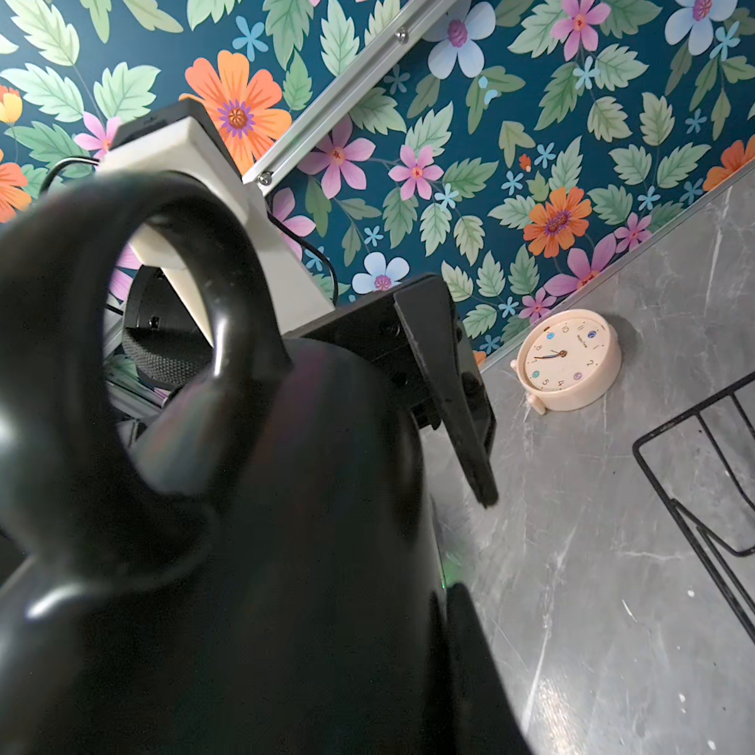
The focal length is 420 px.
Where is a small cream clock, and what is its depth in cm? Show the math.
Location: (569, 357)
Opposite edges: (521, 382), (616, 338)
Apparent span = √((616 - 521)² + (382 - 338)²) = 105 px
True span ≈ 12.1 cm
Depth = focal length · true span / apparent span = 420 · 12.1 / 105 = 48.4 cm
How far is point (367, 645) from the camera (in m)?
0.066
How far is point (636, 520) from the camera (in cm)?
40.3
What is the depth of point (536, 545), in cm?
44.9
